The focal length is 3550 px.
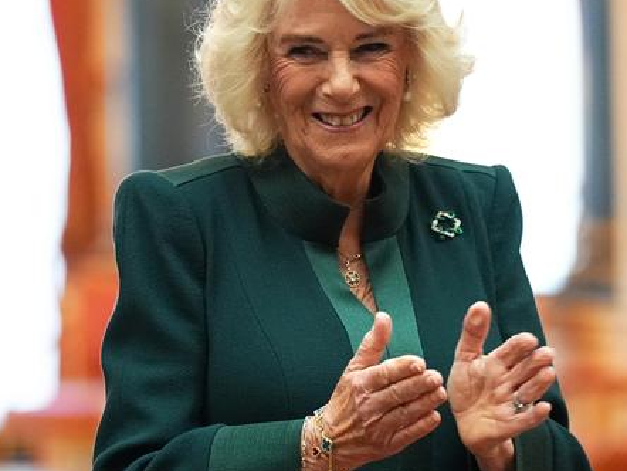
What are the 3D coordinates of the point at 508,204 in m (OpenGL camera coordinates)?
(0.29, 0.05, -5.32)

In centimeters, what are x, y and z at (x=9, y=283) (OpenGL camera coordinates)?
(-231, -36, -2702)

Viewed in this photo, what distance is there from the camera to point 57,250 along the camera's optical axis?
2557 cm

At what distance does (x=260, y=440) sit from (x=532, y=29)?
789 inches

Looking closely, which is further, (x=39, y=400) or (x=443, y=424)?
(x=39, y=400)

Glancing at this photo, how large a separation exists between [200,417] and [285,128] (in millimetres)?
478

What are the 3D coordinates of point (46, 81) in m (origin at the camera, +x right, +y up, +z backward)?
(-2.06, 1.19, -27.45)

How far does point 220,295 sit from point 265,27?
0.38 m

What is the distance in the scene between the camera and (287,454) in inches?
180

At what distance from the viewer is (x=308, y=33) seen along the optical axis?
4.80 metres

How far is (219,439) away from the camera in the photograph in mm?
4620

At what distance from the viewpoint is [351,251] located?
5.14 metres

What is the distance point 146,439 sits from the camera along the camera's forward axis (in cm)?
464

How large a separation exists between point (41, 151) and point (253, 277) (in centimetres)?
2245

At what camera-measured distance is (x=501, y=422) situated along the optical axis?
4.66 metres

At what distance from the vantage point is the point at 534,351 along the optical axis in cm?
462

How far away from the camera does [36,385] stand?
26798 mm

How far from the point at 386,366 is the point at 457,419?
17.0 inches

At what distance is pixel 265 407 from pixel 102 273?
1970cm

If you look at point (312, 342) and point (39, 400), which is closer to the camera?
point (312, 342)
